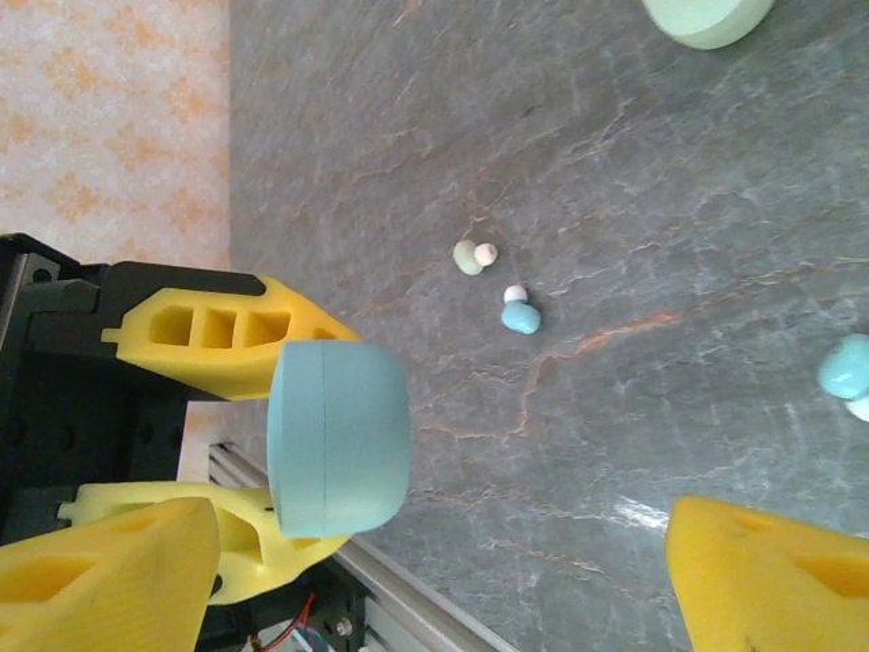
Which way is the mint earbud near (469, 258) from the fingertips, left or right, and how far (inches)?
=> right: 0.6 in
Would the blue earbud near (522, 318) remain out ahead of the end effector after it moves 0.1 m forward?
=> yep
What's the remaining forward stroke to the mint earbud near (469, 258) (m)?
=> 0.216 m
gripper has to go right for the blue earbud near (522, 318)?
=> yep
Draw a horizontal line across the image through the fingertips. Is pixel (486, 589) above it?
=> nope
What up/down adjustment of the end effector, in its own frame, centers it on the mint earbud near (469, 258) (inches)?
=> down: 1.0 in
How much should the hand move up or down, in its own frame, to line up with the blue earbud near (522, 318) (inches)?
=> down: 1.7 in
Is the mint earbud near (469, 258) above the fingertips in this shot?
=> yep
